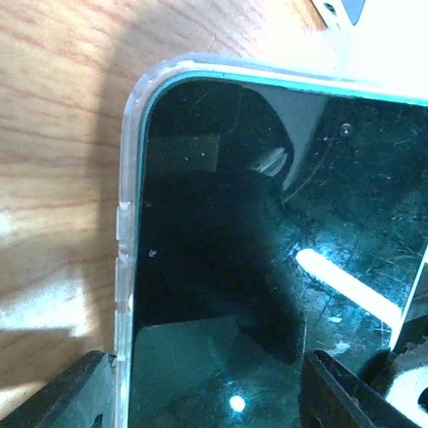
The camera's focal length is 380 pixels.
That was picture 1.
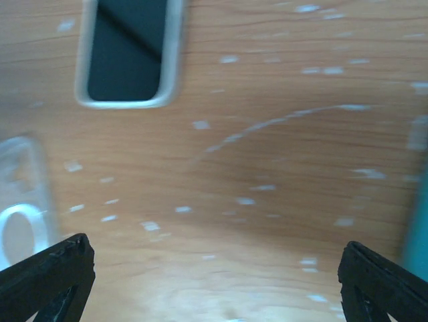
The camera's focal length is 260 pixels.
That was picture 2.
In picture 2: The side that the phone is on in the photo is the left.
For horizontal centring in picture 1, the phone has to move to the left.
